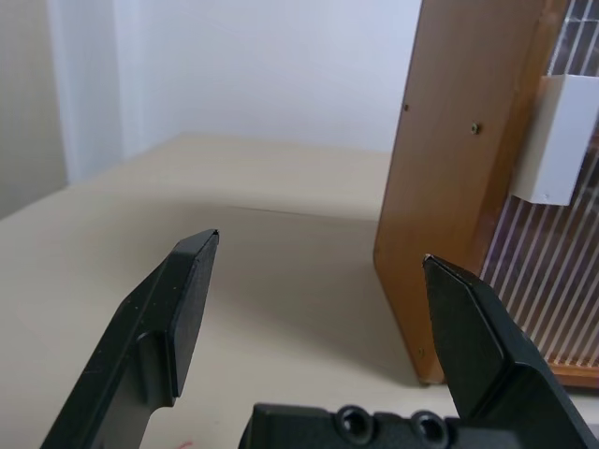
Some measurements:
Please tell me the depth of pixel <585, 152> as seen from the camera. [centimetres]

about 14.7 centimetres

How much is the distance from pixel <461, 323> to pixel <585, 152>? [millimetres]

about 113 millimetres

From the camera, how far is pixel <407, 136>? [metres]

about 0.258 metres

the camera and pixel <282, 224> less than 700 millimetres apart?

yes

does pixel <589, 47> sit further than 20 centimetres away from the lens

no

